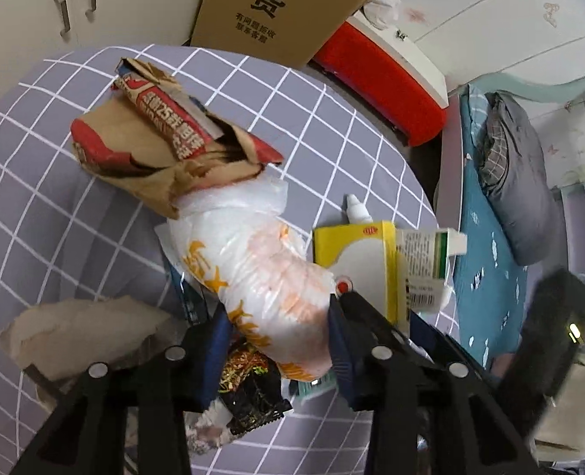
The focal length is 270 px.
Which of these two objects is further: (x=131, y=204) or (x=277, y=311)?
(x=131, y=204)

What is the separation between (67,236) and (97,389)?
0.379ft

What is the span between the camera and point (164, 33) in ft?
1.961

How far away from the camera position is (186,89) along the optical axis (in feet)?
0.540

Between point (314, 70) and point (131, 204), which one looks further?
point (314, 70)

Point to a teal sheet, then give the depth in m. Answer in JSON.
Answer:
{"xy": [485, 258], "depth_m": 0.937}

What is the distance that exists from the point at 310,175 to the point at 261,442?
0.214 metres

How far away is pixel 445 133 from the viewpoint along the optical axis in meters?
1.156

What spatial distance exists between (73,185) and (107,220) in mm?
36

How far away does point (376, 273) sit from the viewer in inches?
6.61

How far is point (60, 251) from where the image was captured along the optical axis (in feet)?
0.378

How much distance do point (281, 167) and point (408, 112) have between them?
4.178 feet

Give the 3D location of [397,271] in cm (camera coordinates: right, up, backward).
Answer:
(7.4, -2.4, -17.5)

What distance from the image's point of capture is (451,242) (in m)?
0.198

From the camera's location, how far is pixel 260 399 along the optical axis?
14.1cm

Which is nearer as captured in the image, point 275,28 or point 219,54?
point 219,54

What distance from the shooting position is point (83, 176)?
0.126m

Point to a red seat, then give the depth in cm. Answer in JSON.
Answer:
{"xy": [386, 81], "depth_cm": 103.9}

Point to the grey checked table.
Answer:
(16, 189)

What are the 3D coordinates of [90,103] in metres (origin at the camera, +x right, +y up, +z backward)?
(-0.141, 0.096, -0.129)
